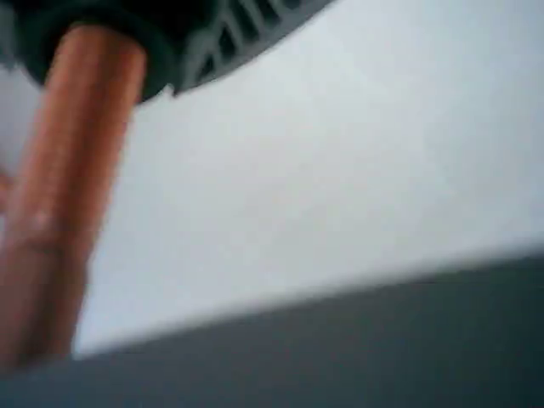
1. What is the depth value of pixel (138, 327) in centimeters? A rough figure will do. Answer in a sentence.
The distance between the lens and pixel (138, 327) is 24cm.
